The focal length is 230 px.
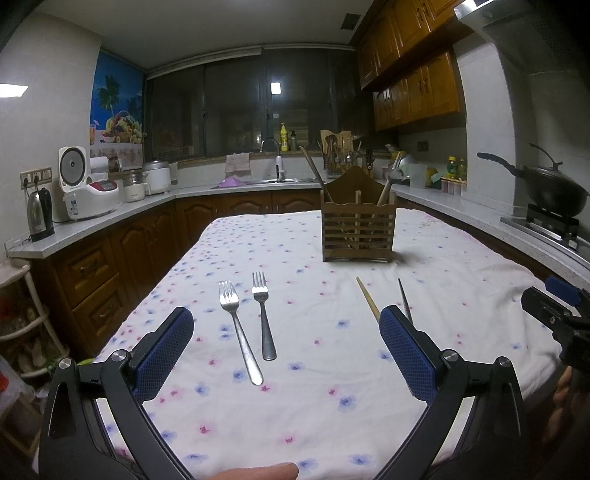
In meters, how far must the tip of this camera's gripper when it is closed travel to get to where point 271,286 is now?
0.233

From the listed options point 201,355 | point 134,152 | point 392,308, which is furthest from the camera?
point 134,152

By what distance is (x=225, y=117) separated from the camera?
195.1cm

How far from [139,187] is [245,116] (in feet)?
3.981

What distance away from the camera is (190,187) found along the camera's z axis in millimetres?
1934

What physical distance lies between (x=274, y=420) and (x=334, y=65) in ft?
8.376

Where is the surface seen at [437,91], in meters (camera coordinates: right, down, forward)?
(0.862, -0.850, 0.848)

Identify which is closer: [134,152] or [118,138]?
[118,138]

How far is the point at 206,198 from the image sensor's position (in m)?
1.486

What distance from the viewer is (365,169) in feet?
5.766

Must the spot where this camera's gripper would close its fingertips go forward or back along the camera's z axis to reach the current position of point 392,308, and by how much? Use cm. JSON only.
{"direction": "back", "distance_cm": 3.2}

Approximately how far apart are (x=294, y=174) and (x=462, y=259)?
5.550 feet

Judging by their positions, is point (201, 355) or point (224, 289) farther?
point (224, 289)

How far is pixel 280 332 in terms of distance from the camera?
256mm

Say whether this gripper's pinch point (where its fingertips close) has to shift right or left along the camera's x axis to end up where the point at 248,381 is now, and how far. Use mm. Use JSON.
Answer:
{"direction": "left", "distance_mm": 34}

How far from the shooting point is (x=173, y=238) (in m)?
1.472

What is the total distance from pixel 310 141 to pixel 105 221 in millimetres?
1803

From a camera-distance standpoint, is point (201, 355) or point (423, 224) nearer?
point (201, 355)

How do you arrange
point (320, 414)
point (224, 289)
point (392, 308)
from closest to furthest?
point (392, 308) < point (320, 414) < point (224, 289)

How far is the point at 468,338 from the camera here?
0.193 meters

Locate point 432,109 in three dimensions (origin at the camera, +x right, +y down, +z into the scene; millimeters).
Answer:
(864, -772, 944)

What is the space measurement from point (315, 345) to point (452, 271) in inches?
12.61

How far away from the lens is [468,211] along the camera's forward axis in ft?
2.020

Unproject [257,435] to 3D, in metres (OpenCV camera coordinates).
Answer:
(-0.021, 0.152, 0.130)

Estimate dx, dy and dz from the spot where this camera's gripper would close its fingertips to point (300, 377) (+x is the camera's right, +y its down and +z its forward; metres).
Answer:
(0.016, 0.094, 0.060)

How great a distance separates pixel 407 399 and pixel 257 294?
0.825 ft

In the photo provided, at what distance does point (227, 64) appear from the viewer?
1.763 m
